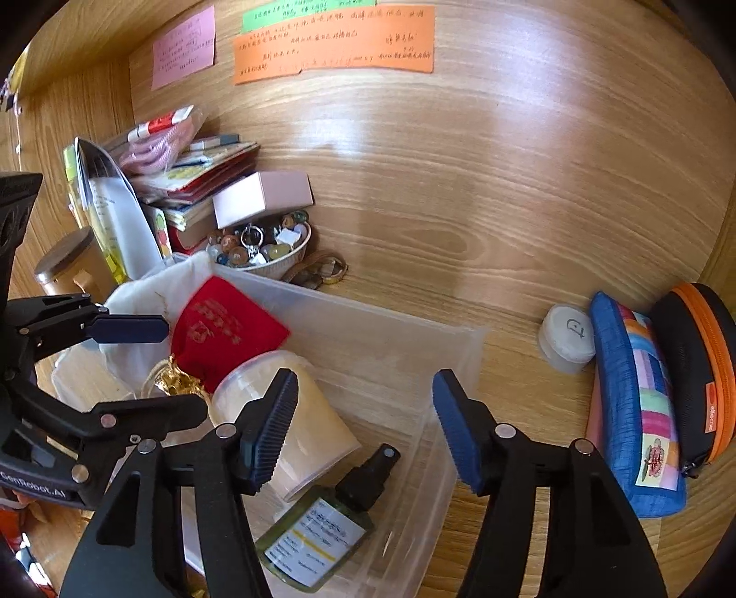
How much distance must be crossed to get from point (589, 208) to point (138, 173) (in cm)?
43.7

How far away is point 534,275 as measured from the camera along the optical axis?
23.4cm

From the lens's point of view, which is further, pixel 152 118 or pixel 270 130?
pixel 152 118

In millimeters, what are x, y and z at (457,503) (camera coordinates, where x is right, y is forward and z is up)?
(60, 142, -126)

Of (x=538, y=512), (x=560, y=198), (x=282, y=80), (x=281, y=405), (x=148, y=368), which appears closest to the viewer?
(x=281, y=405)

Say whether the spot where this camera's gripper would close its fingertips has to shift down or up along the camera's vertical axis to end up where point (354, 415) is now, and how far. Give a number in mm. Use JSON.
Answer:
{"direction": "down", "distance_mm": 41}

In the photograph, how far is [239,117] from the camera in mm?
243

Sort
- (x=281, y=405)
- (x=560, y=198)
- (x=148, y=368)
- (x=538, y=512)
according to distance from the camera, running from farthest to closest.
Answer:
(x=560, y=198)
(x=148, y=368)
(x=538, y=512)
(x=281, y=405)

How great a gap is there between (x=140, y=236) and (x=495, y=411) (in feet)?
1.256

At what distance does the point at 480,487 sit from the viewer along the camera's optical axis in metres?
0.062

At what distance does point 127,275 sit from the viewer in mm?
310

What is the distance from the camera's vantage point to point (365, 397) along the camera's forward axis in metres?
0.201

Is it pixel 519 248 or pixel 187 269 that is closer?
pixel 187 269

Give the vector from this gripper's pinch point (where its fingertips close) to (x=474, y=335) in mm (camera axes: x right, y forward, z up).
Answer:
(59, 15, 21)

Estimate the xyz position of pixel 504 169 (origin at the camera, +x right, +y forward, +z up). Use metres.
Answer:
(0.114, 0.191, 0.111)

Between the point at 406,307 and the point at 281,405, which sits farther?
the point at 406,307

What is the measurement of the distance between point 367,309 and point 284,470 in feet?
0.318

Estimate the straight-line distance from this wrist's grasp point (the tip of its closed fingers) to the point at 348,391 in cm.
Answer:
8.1

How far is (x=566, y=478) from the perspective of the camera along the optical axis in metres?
0.053

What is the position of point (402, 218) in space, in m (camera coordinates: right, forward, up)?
(0.037, 0.257, 0.082)

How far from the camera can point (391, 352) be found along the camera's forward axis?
0.580ft

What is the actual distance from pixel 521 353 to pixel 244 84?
1.283 ft

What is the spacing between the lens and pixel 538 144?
0.539 ft

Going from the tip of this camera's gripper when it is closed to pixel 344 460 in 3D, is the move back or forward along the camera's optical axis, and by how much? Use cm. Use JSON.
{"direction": "forward", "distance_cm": 3.6}

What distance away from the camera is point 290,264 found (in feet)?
0.833

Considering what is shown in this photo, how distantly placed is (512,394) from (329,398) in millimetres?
146

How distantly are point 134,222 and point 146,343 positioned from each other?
6.50 inches
